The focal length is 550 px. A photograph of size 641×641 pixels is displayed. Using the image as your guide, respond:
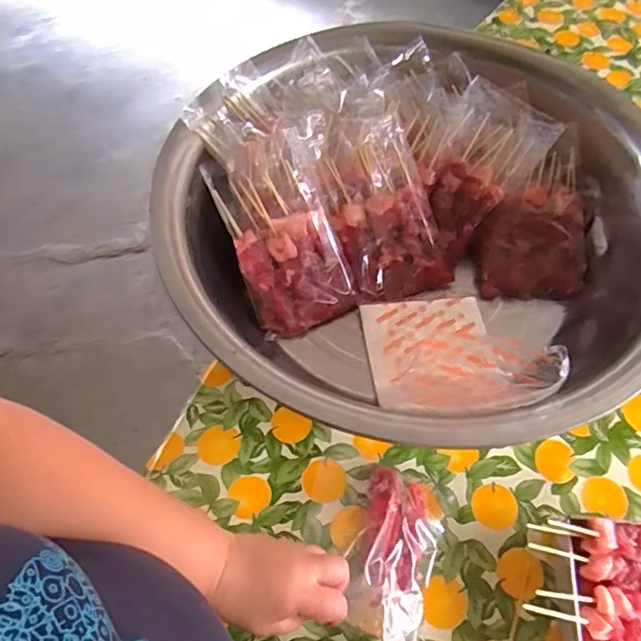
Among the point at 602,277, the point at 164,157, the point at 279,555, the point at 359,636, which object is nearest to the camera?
the point at 279,555

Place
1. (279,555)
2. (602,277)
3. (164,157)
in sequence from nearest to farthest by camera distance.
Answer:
(279,555) < (164,157) < (602,277)

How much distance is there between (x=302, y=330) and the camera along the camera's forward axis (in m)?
0.683

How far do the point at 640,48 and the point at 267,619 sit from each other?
1097mm

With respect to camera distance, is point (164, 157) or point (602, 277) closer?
point (164, 157)

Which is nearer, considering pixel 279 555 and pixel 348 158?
pixel 279 555

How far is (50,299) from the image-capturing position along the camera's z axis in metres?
1.507

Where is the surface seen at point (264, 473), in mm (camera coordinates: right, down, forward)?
(-62, 169, 606)

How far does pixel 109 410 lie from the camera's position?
138.7 centimetres

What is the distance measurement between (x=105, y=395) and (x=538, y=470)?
1.124 metres

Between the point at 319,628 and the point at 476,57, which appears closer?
the point at 319,628

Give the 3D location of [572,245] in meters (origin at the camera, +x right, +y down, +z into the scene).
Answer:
(0.325, -0.097, 0.699)

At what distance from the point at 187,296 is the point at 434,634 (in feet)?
1.334

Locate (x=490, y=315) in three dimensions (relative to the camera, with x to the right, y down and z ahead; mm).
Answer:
(222, -7, 709)

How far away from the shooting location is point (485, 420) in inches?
19.29

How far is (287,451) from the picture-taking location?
0.617 meters

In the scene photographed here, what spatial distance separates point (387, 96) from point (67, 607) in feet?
2.272

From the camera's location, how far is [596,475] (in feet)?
1.997

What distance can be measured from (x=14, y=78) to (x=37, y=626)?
212.3 cm

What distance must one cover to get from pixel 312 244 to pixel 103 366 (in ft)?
3.186

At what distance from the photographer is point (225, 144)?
0.680 meters

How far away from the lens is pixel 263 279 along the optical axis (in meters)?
0.668

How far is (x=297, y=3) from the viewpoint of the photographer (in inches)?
83.16
